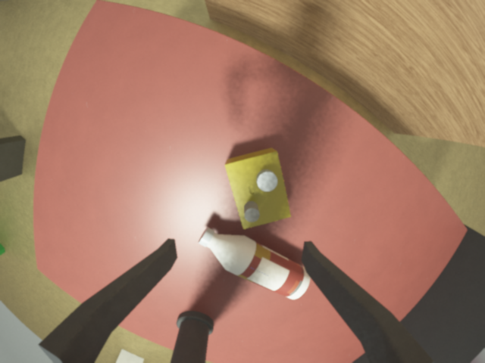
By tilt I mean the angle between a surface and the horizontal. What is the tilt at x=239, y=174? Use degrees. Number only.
0

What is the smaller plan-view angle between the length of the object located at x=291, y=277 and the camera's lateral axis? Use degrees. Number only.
33

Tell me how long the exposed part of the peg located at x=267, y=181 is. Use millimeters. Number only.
17

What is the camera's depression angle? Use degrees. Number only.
75

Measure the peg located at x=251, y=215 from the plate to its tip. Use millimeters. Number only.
27

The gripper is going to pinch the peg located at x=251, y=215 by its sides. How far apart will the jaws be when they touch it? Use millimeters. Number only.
20

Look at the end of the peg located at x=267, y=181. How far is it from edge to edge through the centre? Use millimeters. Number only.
26

